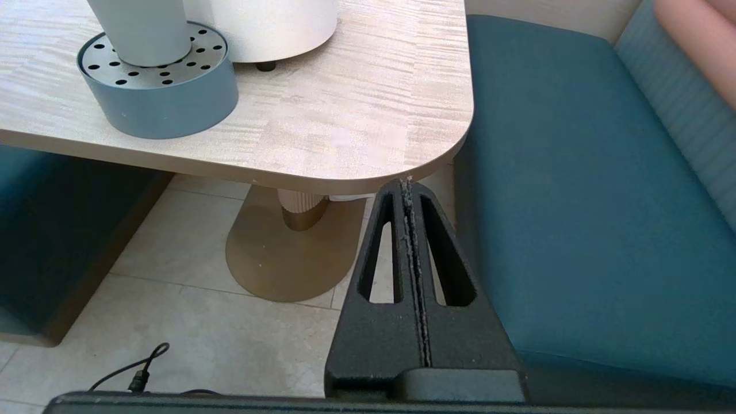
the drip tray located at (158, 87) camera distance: 28 centimeters
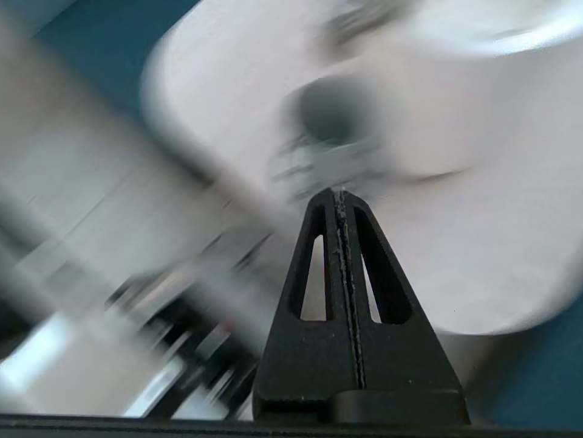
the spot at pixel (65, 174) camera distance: 148 centimeters
